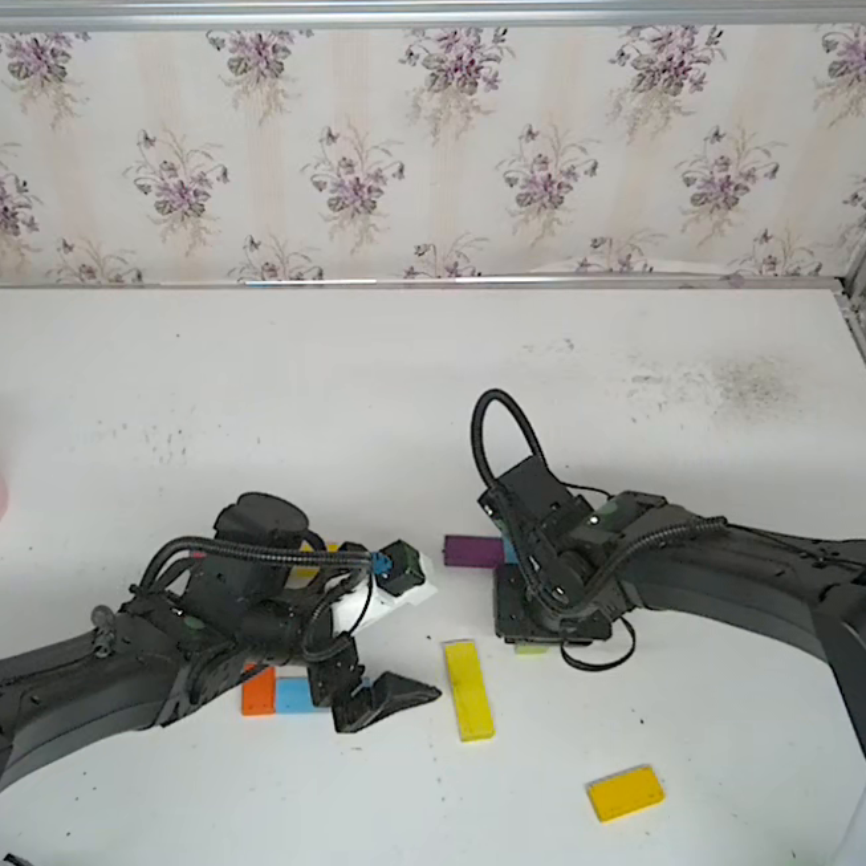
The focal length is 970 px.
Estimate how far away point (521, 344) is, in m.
1.185
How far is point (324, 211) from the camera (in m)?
1.206
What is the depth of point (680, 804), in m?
0.842
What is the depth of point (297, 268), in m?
1.260
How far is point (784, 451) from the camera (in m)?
1.096
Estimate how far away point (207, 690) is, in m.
0.657
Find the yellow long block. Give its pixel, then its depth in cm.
(474, 707), 88.4 cm
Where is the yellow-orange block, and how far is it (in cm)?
(625, 793), 83.9 cm
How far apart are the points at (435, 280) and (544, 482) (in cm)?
55.3
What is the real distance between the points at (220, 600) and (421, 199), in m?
0.647
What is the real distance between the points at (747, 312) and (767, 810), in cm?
62.7
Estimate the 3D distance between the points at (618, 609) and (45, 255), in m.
0.873
